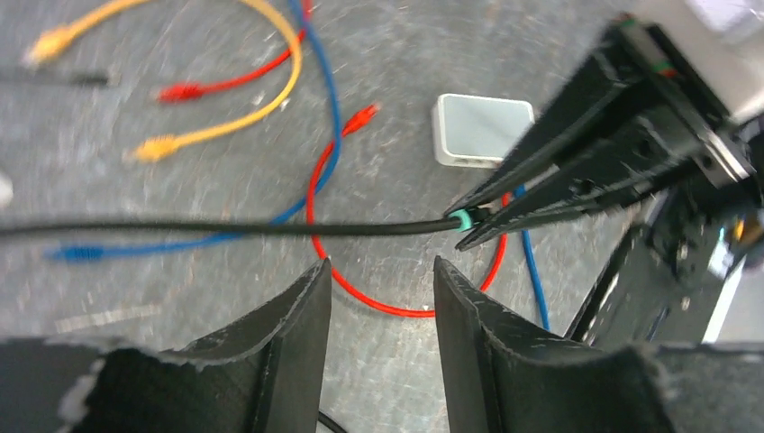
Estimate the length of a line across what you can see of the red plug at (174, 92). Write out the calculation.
Real size ≈ 3.7 cm
Endpoints: (158, 96), (201, 88)
Size in pixels = sqrt((201 - 158)^2 + (96 - 88)^2) = 44 px
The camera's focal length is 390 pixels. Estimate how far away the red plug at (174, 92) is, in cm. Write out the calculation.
Distance = focal length * real size / size in pixels = 390 * 3.7 / 44 = 32.8 cm
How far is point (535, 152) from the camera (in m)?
0.190
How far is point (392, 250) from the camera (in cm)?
36.0
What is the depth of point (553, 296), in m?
0.384
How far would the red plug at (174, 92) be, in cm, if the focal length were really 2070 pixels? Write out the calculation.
Distance = focal length * real size / size in pixels = 2070 * 3.7 / 44 = 174.1 cm
